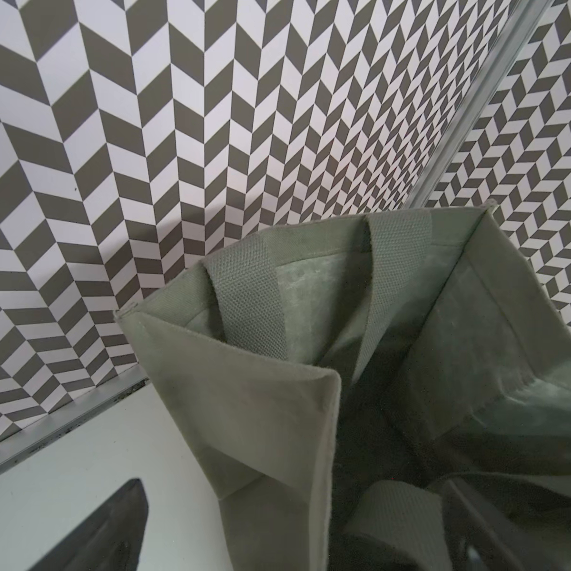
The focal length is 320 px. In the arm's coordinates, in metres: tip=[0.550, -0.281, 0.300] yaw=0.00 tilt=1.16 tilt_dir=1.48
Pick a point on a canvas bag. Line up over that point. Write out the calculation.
Canvas bag: at (394, 312)
Going straight down, the gripper lands at: (216, 548)
Error right in the picture ≈ 0.117 m
Error up in the picture ≈ 0.140 m
Picture right, in the arm's axes = (cos(yaw), sin(yaw)) = (cos(0.00), sin(0.00)) = (1.000, 0.000)
Picture up, in the arm's axes = (-sin(yaw), cos(yaw)) = (0.000, 1.000)
Move = error right × picture right + error up × picture up = 0.117 × (1.000, 0.000) + 0.140 × (0.000, 1.000) = (0.117, 0.140) m
Target = tip + move = (0.550, -0.281) + (0.117, 0.140) = (0.667, -0.141) m
Distance to move = √(0.117² + 0.140²) = 0.182 m
Lined up to begin with (within 0.02 m)? 0.182 ≥ 0.02, so no
